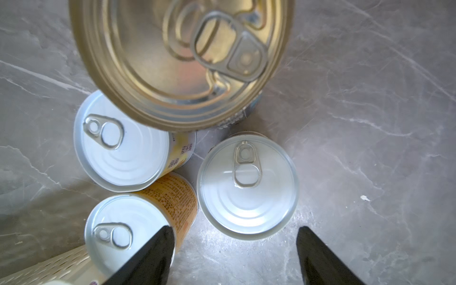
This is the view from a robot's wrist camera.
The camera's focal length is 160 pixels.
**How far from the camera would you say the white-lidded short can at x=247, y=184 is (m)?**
It's 0.123 m away.

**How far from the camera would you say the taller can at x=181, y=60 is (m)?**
It's 0.069 m away.

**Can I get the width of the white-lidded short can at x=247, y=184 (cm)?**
7.7 cm, roughly.

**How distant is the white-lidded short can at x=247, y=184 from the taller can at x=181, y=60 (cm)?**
Roughly 8.9 cm.

